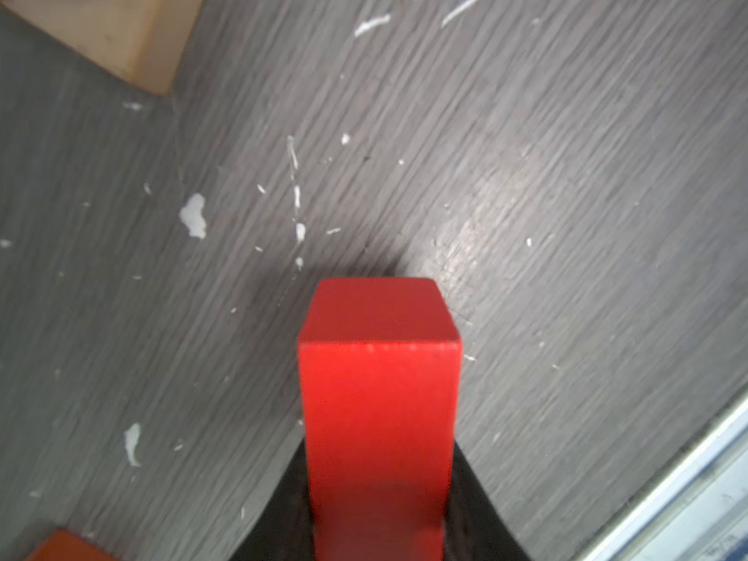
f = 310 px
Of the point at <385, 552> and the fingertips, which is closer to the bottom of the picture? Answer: the point at <385, 552>
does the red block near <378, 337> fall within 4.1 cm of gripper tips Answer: no
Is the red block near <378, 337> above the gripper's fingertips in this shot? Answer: yes
